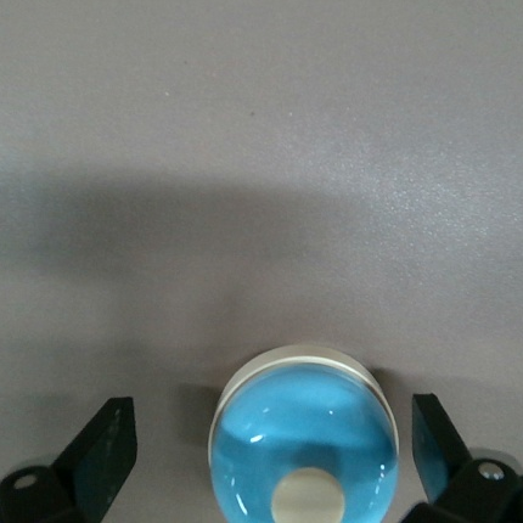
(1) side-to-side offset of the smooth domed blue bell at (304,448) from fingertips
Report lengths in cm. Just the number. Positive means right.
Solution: 1.1
